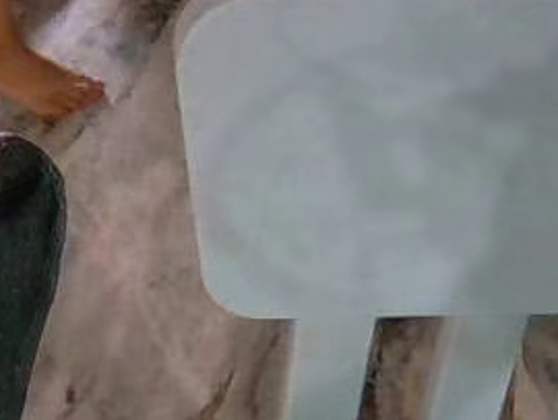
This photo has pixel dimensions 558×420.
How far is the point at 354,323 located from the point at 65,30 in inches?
38.21

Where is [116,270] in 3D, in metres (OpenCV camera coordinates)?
(-0.195, 0.070, 1.020)

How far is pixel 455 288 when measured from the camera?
1.511ft

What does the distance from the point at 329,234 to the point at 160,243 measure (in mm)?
647

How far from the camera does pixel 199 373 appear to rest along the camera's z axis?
945 millimetres

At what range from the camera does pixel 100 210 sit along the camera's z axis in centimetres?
107.5

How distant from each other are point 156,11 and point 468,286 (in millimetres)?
1013

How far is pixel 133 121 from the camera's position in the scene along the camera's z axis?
3.883 ft

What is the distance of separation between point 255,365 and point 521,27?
65.4cm

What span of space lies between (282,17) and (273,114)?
0.048m

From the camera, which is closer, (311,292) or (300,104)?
(300,104)

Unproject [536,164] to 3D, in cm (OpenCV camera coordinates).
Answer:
(12.7, -2.3, 41.5)

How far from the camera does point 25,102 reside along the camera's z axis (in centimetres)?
113.6

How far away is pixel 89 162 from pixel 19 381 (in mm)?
1062

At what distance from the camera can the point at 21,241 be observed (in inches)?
3.51

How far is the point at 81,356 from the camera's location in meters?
0.943

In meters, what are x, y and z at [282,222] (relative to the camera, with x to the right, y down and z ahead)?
(0.001, 0.005, 0.419)

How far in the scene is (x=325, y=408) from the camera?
51.3 centimetres

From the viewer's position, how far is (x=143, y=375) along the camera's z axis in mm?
937
